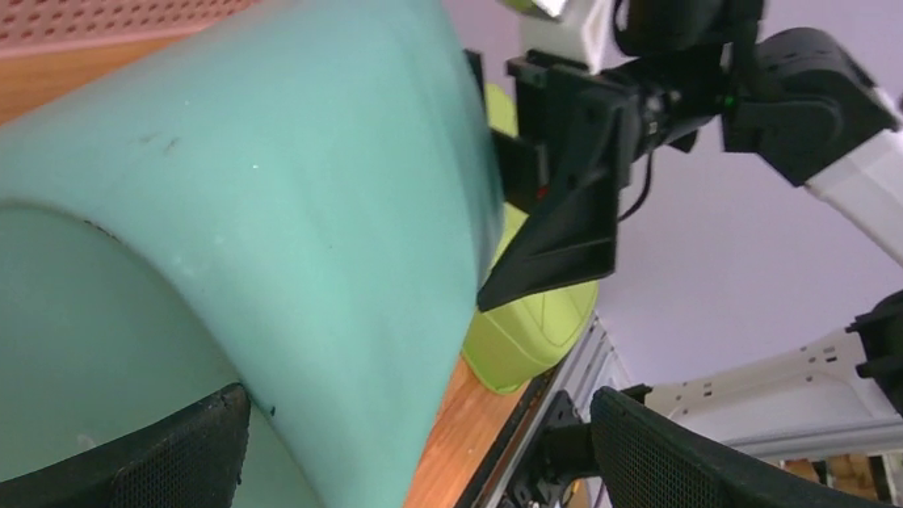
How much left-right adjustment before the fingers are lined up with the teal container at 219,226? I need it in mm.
48 millimeters to the left
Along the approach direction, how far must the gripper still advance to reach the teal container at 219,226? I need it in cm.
2.3 centimeters
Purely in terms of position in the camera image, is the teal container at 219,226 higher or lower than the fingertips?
higher
